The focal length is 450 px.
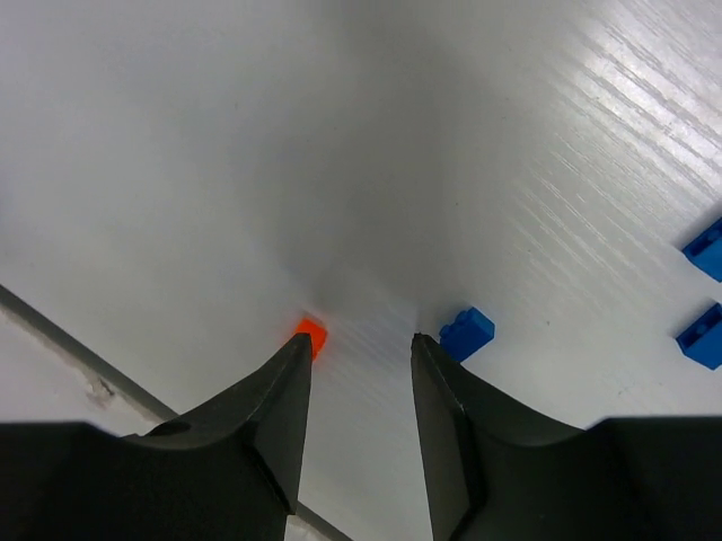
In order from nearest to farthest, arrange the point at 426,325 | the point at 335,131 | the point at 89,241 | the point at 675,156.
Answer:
the point at 675,156 < the point at 335,131 < the point at 426,325 < the point at 89,241

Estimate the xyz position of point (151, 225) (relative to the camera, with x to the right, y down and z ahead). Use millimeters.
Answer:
(-81, -19, 164)

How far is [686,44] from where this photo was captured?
9.7cm

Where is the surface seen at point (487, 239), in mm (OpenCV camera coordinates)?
(35, -11, 131)

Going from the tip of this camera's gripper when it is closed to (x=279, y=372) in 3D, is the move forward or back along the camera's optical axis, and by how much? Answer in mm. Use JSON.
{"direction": "back", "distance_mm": 46}

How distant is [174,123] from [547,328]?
0.445 feet

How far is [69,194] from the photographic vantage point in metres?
0.17

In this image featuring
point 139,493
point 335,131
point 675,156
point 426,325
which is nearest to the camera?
point 139,493

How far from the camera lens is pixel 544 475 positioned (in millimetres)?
46

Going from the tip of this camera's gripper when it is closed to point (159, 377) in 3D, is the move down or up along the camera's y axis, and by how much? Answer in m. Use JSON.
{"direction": "down", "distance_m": 0.026}

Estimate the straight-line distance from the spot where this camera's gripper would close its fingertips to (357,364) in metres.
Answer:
0.02

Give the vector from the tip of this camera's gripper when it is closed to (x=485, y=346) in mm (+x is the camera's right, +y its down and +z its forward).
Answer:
(42, 2, 1)

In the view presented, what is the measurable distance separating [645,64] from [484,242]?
58 millimetres

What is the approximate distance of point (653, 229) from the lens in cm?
11.7

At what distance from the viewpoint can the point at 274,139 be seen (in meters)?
0.13

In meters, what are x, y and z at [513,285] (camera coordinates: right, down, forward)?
(0.044, 0.003, 0.136)

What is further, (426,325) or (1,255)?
(1,255)

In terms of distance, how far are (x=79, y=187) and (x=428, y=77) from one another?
0.13 m

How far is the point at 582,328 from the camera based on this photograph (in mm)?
137

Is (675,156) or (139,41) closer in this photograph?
(675,156)

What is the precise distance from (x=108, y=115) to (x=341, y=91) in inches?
3.24

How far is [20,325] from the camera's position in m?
0.21

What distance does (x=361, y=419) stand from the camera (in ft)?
0.60

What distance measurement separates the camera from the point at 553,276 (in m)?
0.13

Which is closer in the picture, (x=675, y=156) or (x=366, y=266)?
(x=675, y=156)

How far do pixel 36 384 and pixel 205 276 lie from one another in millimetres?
136

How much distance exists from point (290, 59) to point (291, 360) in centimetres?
8.2
